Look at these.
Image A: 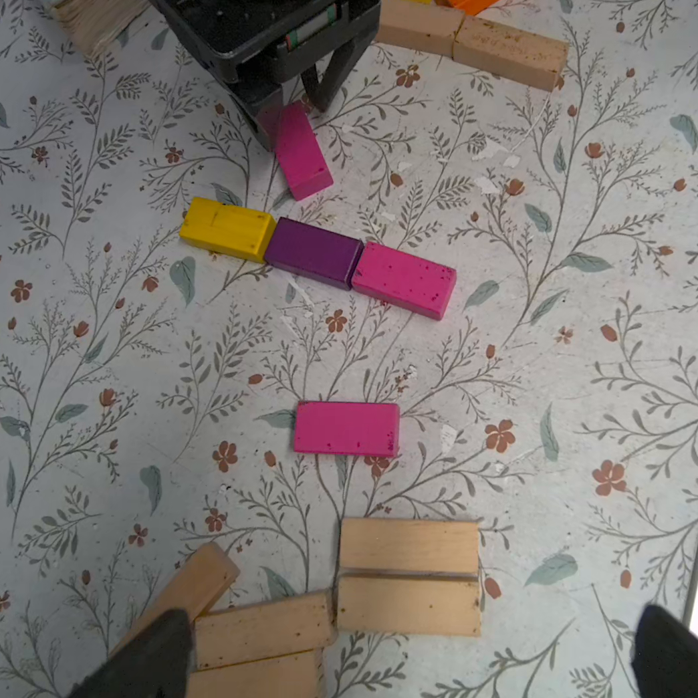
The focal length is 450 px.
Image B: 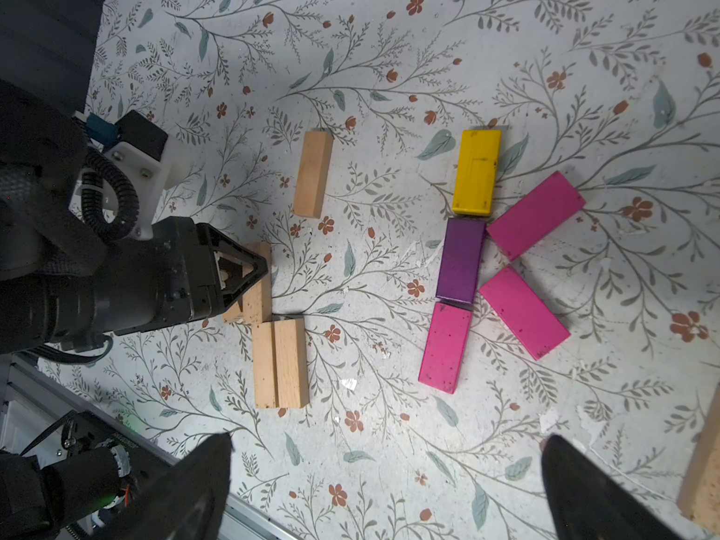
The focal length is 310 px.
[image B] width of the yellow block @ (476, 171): 1.1 in.
